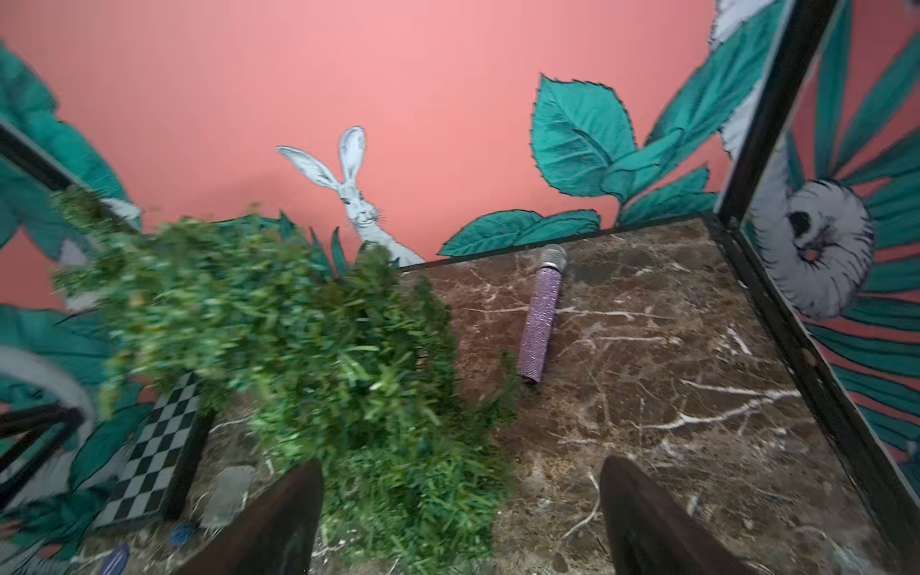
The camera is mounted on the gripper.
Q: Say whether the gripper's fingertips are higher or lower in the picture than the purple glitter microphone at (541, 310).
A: Lower.
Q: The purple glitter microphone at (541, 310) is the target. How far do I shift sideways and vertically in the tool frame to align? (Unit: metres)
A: Right 0.131 metres; down 0.156 metres.
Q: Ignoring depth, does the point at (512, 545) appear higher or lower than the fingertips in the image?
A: Lower.
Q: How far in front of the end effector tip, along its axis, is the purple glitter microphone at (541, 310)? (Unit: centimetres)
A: 38.0 centimetres.
